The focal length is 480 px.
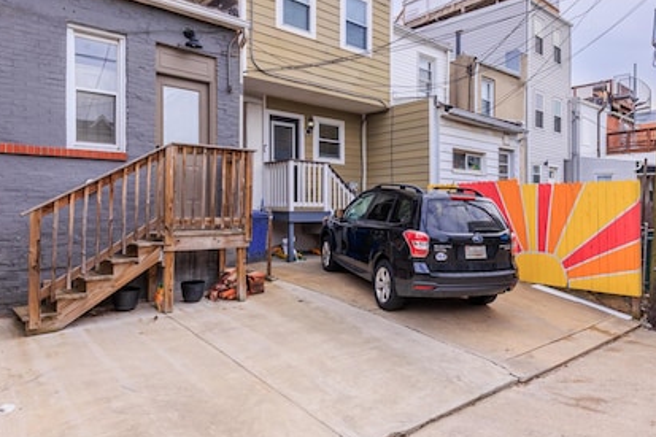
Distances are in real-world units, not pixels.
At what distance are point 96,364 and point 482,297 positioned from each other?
4.70m

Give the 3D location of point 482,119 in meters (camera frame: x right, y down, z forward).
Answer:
(4.12, -2.62, 12.23)

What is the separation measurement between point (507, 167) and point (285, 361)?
1144 cm

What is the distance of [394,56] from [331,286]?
23.8 feet

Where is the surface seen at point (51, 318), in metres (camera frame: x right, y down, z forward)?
(-2.88, 1.05, 5.63)

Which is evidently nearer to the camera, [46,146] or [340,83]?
[46,146]

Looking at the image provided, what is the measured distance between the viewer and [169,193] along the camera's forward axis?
6.21 metres

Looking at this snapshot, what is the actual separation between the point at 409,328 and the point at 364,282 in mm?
2080

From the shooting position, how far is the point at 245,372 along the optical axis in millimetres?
4562

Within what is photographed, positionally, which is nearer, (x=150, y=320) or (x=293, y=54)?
(x=150, y=320)

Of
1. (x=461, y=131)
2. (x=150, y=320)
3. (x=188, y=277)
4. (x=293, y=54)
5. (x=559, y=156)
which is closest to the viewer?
(x=150, y=320)

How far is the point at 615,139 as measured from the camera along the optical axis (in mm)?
25452

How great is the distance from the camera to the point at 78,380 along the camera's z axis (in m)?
4.40

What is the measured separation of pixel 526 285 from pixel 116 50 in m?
7.35

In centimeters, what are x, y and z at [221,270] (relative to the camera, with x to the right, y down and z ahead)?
(-148, 74, 723)

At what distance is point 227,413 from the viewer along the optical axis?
384cm

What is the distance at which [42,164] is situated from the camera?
6.42 metres

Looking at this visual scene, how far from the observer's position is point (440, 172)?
11.5m

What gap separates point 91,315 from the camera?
6.20 metres

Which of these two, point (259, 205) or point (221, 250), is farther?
point (259, 205)

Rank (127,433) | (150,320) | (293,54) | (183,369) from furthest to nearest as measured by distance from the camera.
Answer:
(293,54) > (150,320) > (183,369) > (127,433)

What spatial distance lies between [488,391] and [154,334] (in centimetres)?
353

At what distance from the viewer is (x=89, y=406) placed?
3.96 metres
